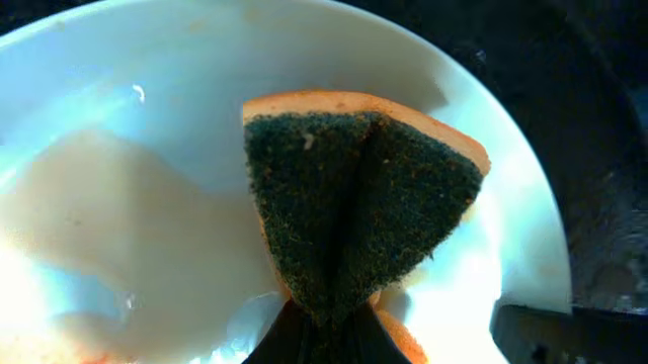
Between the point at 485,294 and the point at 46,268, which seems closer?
the point at 46,268

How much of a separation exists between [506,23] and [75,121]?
0.424 feet

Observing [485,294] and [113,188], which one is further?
[485,294]

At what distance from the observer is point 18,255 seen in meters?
0.08

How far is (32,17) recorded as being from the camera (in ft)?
0.25

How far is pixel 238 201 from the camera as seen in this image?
98 millimetres

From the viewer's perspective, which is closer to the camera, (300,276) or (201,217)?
(300,276)

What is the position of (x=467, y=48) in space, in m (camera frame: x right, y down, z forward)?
(0.044, -0.042, 0.102)

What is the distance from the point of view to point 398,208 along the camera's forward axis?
7.3 cm

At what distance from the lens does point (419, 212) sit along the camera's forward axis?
0.07 m

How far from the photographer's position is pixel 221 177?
9.6 cm

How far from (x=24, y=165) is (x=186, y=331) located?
2.46 inches

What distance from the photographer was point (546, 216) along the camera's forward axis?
4.26 inches

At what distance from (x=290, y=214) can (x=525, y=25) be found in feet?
0.33

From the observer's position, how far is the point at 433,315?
0.12 m

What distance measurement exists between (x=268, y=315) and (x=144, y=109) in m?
0.07

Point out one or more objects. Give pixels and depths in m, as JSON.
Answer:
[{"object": "green-faced orange sponge", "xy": [356, 218], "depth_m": 0.077}]

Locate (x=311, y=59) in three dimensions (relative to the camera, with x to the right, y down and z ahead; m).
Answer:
(-0.004, -0.034, 0.091)
